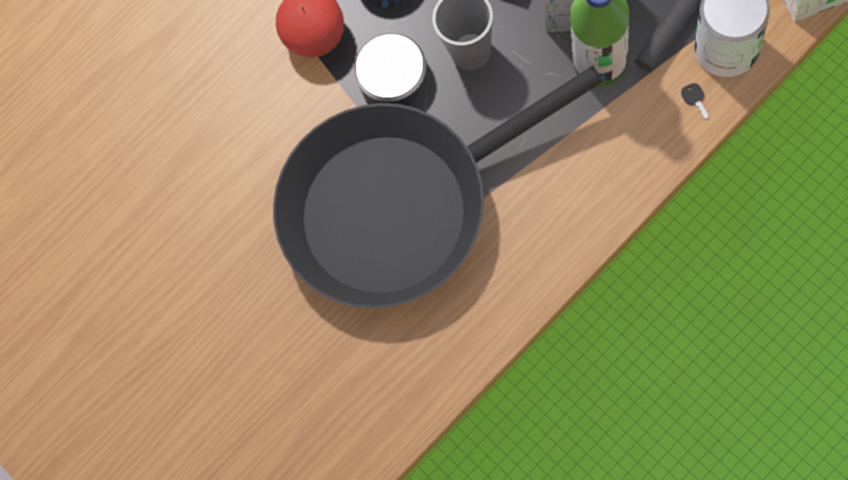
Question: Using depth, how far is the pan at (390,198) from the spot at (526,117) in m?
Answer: approx. 0.18 m

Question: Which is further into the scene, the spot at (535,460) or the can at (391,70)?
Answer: the spot at (535,460)

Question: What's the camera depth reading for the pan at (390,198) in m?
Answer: approx. 1.56 m

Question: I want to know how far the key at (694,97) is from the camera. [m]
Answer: approx. 1.54 m

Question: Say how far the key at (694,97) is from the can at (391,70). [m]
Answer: approx. 0.35 m

